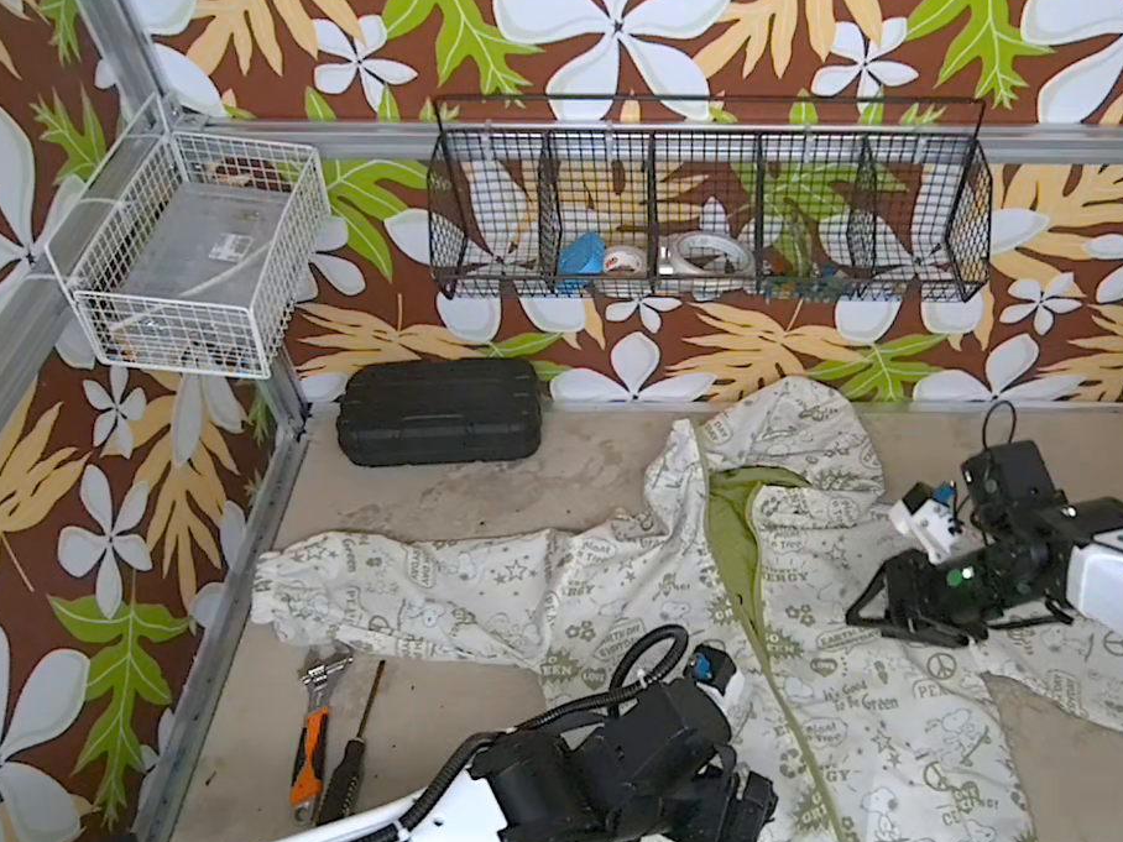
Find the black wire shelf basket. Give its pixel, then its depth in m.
(579, 195), 0.977 m
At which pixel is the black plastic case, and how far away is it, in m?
(391, 412), 1.161 m
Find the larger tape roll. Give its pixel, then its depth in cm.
(708, 254), 100.2 cm
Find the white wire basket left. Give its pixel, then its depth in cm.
(199, 255), 87.3 cm
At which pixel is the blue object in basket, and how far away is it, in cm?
(588, 255), 94.4 cm
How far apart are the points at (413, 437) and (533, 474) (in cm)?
15.5
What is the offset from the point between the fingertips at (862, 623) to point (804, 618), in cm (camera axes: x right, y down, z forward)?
-3.5, 1.5, 15.1
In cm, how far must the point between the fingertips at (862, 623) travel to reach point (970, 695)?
17.3
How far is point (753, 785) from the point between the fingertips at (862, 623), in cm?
23.7
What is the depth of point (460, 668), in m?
0.982
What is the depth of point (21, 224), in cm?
75.5
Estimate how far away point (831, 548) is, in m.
1.072
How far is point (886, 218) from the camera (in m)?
1.022
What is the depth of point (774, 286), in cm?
95.7
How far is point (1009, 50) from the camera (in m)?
0.894
